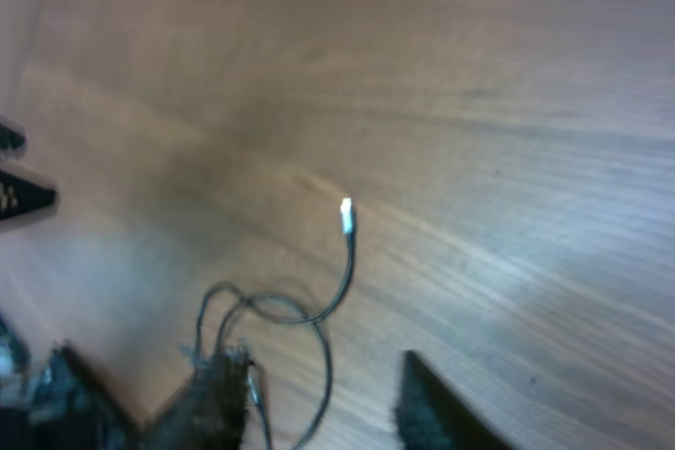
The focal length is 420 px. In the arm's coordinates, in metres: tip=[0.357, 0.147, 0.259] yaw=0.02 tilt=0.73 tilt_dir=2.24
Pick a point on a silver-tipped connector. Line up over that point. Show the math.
Silver-tipped connector: at (347, 214)
Spot straight below the gripper: (488, 300)
Gap right in the picture ≈ -0.125 m
Gap up in the picture ≈ 0.077 m
Picture right, in the arm's axes = (cos(yaw), sin(yaw)) = (cos(0.02), sin(0.02)) = (1.000, 0.020)
Picture up, in the arm's axes = (-sin(yaw), cos(yaw)) = (-0.020, 1.000)
Move = gap right × picture right + gap up × picture up = -0.125 × (1.000, 0.020) + 0.077 × (-0.020, 1.000) = (-0.127, 0.074) m
Target = tip + move = (0.357, 0.147) + (-0.127, 0.074) = (0.230, 0.221) m
Distance to move = √((-0.127)² + 0.074²) = 0.147 m
Lined up before the move (within 0.02 m)? 0.147 ≥ 0.02, so no
